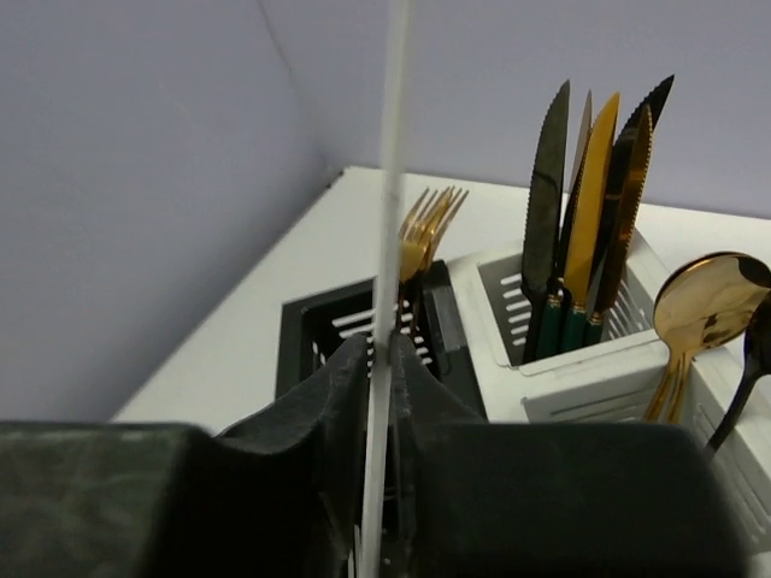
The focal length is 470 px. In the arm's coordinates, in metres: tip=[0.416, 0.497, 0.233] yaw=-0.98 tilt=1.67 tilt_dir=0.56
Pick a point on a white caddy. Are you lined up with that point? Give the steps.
White caddy: pixel (578, 361)
Where the gripper would land if lowered vertically: (491, 554)
Gap right in the picture: about 0.068 m
Gap up in the picture: about 0.038 m
Picture right, in the arm's axes = (cos(yaw), sin(yaw)) = (cos(-0.98), sin(-0.98)) = (0.557, -0.830)
Picture up, in the arm's axes = (-sin(yaw), cos(yaw)) = (0.830, 0.557)
Move = gap right * picture right + gap up * picture up = 0.068 * (0.557, -0.830) + 0.038 * (0.830, 0.557) = (0.069, -0.035) m
Target = tip + move = (0.416, 0.497) + (0.069, -0.035) = (0.485, 0.462) m
Length of the move = sqrt(0.069^2 + (-0.035)^2) = 0.077 m
Lined up (within 0.02 m)? 0.077 >= 0.02, so no
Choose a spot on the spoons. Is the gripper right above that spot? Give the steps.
Spoons: pixel (699, 313)
Where the gripper would land if lowered vertically: (491, 554)
Gap right in the picture: about 0.114 m
Gap up in the picture: about 0.033 m
Picture right, in the arm's axes = (cos(yaw), sin(yaw)) = (cos(-0.98), sin(-0.98)) = (0.557, -0.830)
Picture up, in the arm's axes = (-sin(yaw), cos(yaw)) = (0.830, 0.557)
Move = gap right * picture right + gap up * picture up = 0.114 * (0.557, -0.830) + 0.033 * (0.830, 0.557) = (0.091, -0.076) m
Target = tip + move = (0.416, 0.497) + (0.091, -0.076) = (0.507, 0.421) m
Length of the move = sqrt(0.091^2 + (-0.076)^2) = 0.119 m
Lined up (within 0.02 m)? 0.119 >= 0.02, so no
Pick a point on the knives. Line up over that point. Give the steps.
Knives: pixel (596, 217)
Where the gripper would land if lowered vertically: (491, 554)
Gap right in the picture: about 0.097 m
Gap up in the picture: about 0.113 m
Picture right, in the arm's axes = (cos(yaw), sin(yaw)) = (cos(-0.98), sin(-0.98)) = (0.557, -0.830)
Picture up, in the arm's axes = (-sin(yaw), cos(yaw)) = (0.830, 0.557)
Move = gap right * picture right + gap up * picture up = 0.097 * (0.557, -0.830) + 0.113 * (0.830, 0.557) = (0.148, -0.018) m
Target = tip + move = (0.416, 0.497) + (0.148, -0.018) = (0.564, 0.479) m
Length of the move = sqrt(0.148^2 + (-0.018)^2) = 0.149 m
Lined up before the move (within 0.02 m)? 0.149 >= 0.02, so no
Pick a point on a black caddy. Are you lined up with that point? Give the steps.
Black caddy: pixel (316, 325)
Where the gripper would land if lowered vertically: (491, 554)
Gap right in the picture: about -0.077 m
Gap up in the picture: about 0.103 m
Picture right, in the arm's axes = (cos(yaw), sin(yaw)) = (cos(-0.98), sin(-0.98)) = (0.557, -0.830)
Picture up, in the arm's axes = (-sin(yaw), cos(yaw)) = (0.830, 0.557)
Move = gap right * picture right + gap up * picture up = -0.077 * (0.557, -0.830) + 0.103 * (0.830, 0.557) = (0.043, 0.121) m
Target = tip + move = (0.416, 0.497) + (0.043, 0.121) = (0.459, 0.618) m
Length of the move = sqrt(0.043^2 + 0.121^2) = 0.128 m
Lined up (within 0.02 m)? 0.128 >= 0.02, so no
